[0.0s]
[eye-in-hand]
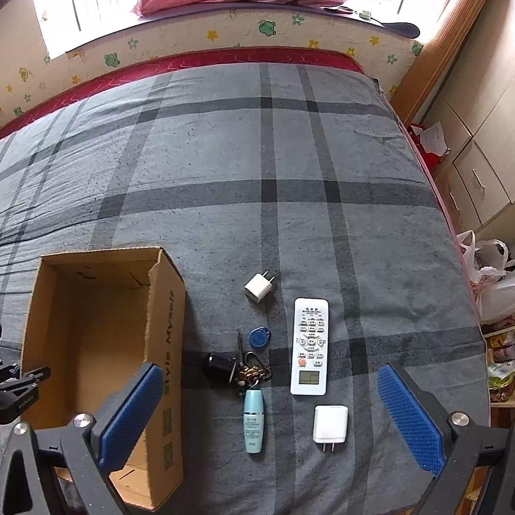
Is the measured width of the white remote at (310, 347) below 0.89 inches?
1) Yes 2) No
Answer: 2
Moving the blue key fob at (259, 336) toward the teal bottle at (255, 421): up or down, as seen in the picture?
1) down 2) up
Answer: 1
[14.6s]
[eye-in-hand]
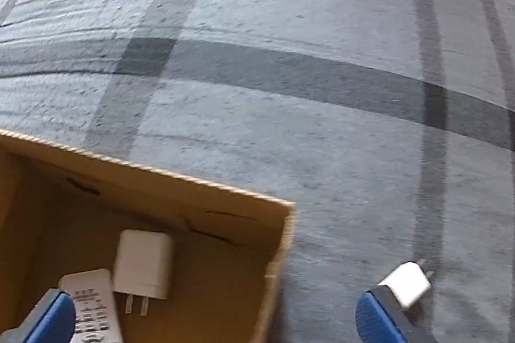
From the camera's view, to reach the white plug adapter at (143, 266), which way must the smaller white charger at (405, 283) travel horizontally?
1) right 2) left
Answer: 2
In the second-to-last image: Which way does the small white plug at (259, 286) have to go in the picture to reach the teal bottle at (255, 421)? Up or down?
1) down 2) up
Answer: 1
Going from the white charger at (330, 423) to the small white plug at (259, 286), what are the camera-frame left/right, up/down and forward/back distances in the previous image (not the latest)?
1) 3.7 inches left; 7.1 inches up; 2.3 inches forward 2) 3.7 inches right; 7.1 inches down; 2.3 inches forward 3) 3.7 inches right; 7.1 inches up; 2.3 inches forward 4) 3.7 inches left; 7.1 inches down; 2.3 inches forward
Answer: 1
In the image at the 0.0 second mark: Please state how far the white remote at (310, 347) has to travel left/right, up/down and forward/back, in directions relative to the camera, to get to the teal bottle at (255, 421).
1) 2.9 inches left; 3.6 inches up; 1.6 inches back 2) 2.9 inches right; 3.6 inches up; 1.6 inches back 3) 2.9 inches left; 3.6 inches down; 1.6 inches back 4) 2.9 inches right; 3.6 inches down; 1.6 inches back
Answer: 3
